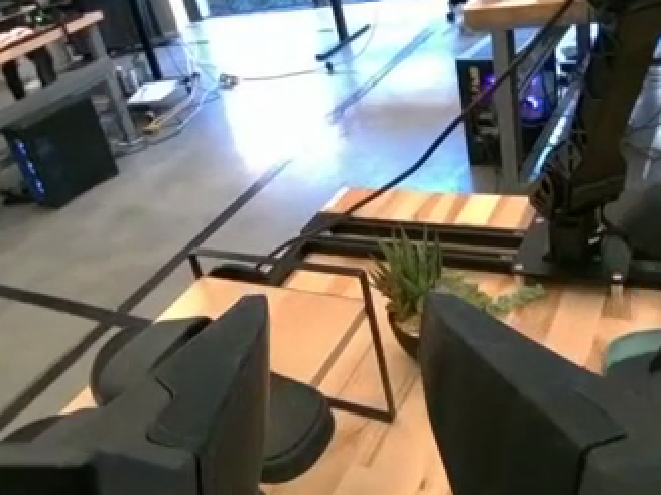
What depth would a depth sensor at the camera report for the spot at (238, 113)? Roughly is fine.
Close to 4.1 meters.
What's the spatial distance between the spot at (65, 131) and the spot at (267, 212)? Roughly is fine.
That's roughly 1.4 meters.
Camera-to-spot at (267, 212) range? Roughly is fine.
Somewhere near 2.9 meters.
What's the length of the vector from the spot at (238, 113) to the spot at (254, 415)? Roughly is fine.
It's about 4.1 meters.
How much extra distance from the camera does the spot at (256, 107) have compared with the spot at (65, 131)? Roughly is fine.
Roughly 0.7 meters.
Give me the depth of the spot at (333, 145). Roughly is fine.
About 3.3 meters from the camera.
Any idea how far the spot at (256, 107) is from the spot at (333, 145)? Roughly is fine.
Around 1.0 meters.
